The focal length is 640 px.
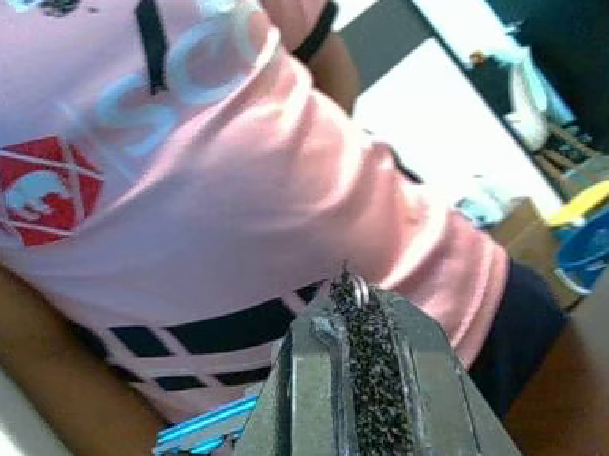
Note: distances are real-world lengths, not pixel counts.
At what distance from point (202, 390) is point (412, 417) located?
47.1 cm

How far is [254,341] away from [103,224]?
149 millimetres

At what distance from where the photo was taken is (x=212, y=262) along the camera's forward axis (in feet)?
1.570

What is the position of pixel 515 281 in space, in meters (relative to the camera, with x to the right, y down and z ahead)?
(0.205, 0.052, 0.627)

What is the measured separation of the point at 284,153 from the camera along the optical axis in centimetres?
48.7

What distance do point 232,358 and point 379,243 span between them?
0.153 meters

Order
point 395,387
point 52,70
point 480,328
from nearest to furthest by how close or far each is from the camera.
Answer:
1. point 395,387
2. point 52,70
3. point 480,328

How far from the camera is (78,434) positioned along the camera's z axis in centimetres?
49.5

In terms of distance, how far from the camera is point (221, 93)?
1.542 feet

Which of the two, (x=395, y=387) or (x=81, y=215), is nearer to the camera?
(x=395, y=387)

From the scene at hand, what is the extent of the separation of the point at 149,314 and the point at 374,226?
19.6cm

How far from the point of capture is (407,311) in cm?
9.3

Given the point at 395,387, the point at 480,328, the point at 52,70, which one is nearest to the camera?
the point at 395,387

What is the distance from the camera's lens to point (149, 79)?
1.464 ft

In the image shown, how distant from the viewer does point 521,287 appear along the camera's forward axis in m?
0.628

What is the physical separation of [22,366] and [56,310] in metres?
0.050

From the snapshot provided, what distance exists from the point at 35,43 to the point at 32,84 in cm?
2.7

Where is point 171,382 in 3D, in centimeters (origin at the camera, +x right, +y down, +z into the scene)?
(-11.0, 12.7, 52.3)

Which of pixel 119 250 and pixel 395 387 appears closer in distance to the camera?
pixel 395 387

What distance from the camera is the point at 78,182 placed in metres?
0.448

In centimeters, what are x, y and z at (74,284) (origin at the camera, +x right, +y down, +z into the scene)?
(-17.5, 4.3, 48.4)

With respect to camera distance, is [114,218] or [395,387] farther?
[114,218]

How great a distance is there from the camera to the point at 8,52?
1.386ft
